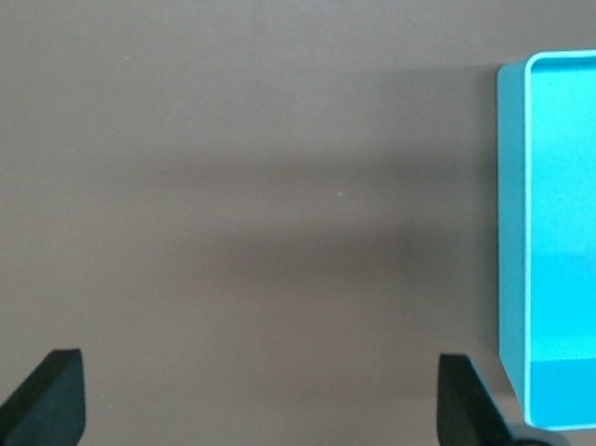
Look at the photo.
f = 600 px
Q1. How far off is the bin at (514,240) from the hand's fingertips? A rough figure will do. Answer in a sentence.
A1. It measures 41 cm.

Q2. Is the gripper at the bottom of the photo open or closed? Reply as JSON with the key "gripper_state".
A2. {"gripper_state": "open"}

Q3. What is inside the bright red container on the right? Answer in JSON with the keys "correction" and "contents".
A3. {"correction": "The container on the right is bright blue, not red.", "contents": "Nothing can be seen in the part that is in view."}

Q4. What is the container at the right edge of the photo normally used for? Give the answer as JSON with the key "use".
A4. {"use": "holding or storing small items"}

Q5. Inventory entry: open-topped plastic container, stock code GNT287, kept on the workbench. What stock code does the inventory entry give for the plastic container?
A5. The stock code is GNT287.

